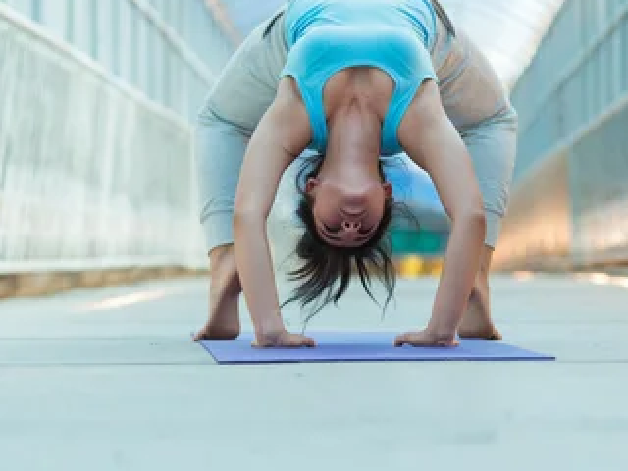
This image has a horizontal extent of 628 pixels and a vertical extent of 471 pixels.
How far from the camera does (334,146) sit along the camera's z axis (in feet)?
14.7

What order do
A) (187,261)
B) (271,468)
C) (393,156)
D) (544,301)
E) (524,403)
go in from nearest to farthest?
(271,468)
(524,403)
(393,156)
(544,301)
(187,261)

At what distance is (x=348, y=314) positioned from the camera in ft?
25.5

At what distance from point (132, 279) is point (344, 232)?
10.3 m

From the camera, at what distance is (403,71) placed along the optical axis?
4485mm

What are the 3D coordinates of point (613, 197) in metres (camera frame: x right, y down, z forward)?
(3.57, -0.45, 16.10)

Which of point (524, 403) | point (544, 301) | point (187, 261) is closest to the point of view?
point (524, 403)

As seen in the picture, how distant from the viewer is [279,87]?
15.0 feet

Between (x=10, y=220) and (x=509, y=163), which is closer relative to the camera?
(x=509, y=163)

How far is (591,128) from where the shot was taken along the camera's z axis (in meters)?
17.7

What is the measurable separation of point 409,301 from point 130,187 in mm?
5206

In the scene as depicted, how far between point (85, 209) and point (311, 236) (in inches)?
283

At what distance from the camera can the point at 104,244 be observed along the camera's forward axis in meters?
12.9

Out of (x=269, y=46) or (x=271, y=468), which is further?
(x=269, y=46)

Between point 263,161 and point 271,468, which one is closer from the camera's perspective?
point 271,468

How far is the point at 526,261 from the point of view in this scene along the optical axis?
26114 millimetres

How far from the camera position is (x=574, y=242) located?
19.7 metres

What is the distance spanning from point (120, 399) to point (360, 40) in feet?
6.16

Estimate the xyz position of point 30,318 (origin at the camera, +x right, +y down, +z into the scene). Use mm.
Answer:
(-1409, 413, 6844)

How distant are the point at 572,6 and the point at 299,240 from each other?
19421 mm

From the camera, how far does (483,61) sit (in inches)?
217

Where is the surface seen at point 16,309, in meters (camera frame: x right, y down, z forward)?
(-1.73, 0.43, 8.03)

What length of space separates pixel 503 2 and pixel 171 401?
25714 mm
